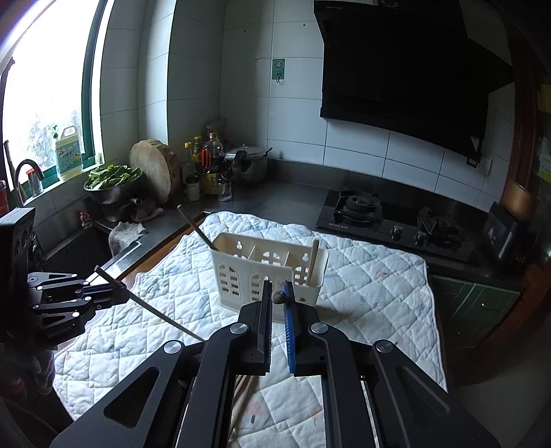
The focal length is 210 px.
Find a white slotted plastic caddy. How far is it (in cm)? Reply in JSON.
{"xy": [243, 262], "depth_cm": 32.0}
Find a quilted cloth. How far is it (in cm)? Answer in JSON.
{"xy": [375, 293], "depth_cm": 44.2}
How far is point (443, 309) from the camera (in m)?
0.622
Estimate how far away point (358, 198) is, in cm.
87.1
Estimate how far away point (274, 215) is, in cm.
80.8
